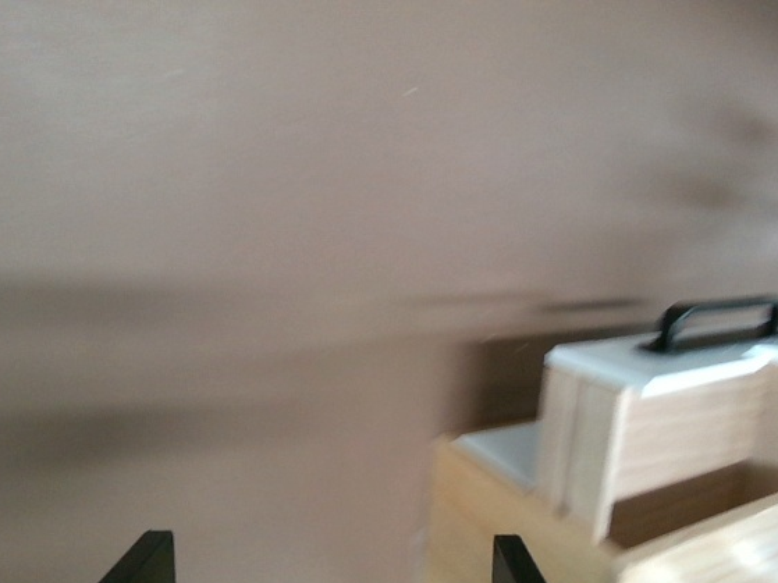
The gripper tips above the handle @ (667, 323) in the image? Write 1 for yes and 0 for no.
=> 0.
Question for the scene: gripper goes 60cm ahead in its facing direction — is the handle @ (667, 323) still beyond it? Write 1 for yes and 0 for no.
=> 0
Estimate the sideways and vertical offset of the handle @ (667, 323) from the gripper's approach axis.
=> Move 237mm right and 53mm up.
